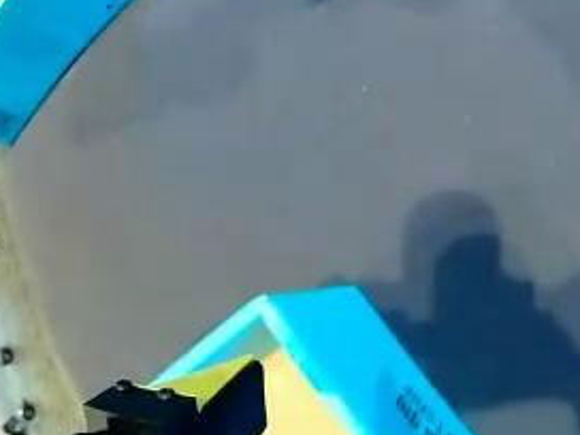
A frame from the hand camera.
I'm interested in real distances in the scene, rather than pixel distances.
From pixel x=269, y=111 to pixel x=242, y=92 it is 36 mm.
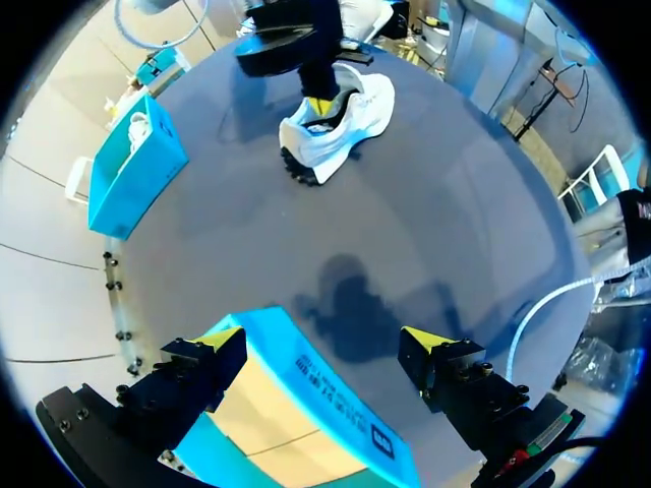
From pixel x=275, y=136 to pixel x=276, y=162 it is 68 mm.
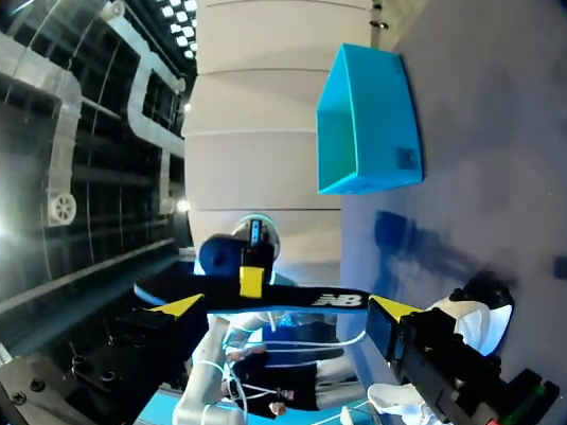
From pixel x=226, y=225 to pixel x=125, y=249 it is 3261 mm.
